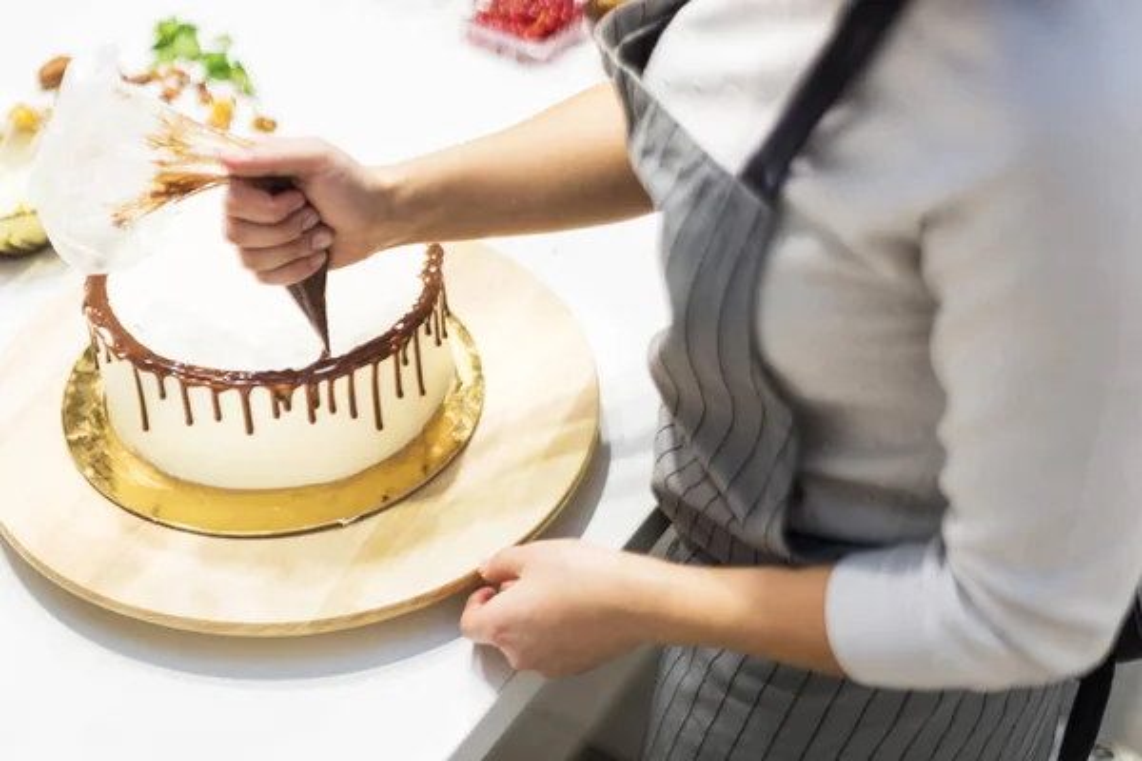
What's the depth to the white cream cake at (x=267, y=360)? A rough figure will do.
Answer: 1.13 m.
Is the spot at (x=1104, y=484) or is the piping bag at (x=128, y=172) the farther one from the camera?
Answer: The piping bag at (x=128, y=172).
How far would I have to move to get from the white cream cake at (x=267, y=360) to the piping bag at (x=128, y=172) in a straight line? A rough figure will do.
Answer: 0.13 m.
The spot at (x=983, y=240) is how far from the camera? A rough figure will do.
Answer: 0.82 m.
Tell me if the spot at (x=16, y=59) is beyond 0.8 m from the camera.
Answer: Yes.
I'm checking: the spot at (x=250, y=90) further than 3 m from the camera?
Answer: No.
